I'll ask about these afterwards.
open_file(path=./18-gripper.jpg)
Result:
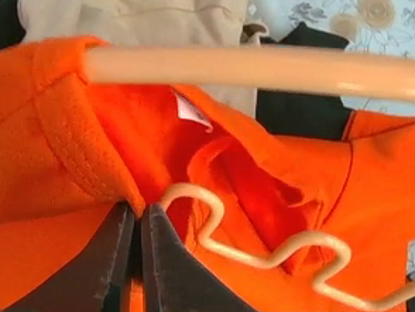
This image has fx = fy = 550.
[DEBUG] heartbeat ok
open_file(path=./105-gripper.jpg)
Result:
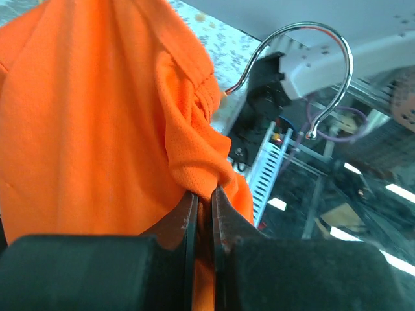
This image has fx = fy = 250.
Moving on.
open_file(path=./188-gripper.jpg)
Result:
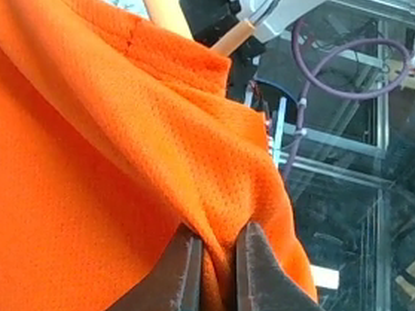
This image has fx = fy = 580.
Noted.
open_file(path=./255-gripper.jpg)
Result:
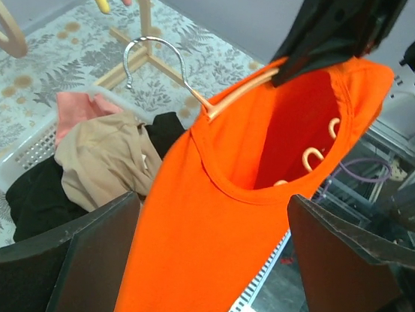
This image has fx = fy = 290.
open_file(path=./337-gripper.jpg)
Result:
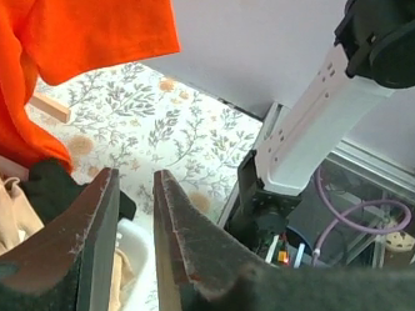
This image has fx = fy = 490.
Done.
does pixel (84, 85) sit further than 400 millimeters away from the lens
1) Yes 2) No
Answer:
1
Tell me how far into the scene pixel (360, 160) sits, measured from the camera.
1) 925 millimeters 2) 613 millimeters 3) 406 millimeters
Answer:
1
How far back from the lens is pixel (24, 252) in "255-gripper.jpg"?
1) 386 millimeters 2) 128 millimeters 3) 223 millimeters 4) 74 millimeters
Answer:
4
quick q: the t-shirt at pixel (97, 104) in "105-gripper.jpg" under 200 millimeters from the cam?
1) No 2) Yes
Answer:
2
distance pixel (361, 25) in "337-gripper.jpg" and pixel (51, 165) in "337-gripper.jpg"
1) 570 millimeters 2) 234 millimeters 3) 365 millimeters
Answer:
3
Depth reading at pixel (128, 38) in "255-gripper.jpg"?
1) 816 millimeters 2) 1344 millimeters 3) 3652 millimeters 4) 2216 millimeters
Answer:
1
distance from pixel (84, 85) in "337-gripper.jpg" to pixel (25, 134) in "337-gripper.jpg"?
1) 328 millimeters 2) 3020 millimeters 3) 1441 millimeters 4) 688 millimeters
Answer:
1
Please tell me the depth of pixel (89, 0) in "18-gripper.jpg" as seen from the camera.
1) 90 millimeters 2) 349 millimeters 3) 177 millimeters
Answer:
2
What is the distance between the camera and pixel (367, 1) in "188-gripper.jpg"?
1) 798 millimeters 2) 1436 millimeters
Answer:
1
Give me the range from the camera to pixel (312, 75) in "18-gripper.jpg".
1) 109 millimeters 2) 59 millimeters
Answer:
1
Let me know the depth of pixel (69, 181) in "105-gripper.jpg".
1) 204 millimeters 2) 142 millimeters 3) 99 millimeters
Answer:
2
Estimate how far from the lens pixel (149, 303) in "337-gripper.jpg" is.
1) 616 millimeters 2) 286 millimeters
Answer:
1
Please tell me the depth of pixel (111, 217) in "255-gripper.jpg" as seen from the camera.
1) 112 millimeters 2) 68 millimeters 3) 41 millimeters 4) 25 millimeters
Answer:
1
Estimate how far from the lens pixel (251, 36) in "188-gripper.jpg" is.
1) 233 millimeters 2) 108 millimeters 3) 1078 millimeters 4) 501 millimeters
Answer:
4
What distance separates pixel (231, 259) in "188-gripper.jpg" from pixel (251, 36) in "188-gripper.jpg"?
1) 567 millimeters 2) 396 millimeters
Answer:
2
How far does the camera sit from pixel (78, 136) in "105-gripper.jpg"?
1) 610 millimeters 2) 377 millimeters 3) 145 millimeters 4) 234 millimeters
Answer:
3
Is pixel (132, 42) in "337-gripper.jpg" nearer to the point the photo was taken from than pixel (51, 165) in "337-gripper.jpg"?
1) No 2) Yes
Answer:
2
